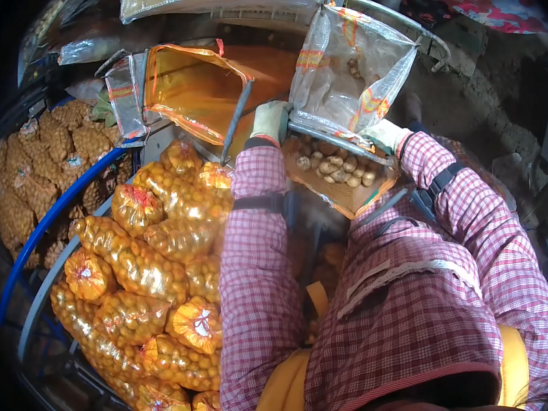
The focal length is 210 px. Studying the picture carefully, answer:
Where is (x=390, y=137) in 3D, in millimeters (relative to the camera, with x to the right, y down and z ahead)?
(223, -134, 349)

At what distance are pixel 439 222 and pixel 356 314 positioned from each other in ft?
0.867

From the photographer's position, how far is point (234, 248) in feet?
1.034

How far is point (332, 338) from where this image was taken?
17.1 cm

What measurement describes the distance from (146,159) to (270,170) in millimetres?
1698

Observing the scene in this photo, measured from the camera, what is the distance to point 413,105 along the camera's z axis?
723 mm

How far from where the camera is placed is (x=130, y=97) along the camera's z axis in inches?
21.46

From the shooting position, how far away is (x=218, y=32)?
783 millimetres

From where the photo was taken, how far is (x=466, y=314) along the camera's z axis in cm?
8.9

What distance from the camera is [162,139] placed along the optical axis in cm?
139.9

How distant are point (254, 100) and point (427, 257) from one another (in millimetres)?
520

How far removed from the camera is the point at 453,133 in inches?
28.70

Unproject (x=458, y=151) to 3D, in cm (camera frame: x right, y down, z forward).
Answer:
(85.1, -26.3, 67.6)

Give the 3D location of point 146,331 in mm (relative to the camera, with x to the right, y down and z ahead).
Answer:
(-544, 508, 637)

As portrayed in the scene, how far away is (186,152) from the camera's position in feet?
3.734

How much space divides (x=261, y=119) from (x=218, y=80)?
574mm

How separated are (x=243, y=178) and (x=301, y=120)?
15.8 cm

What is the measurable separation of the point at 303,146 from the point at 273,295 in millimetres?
418
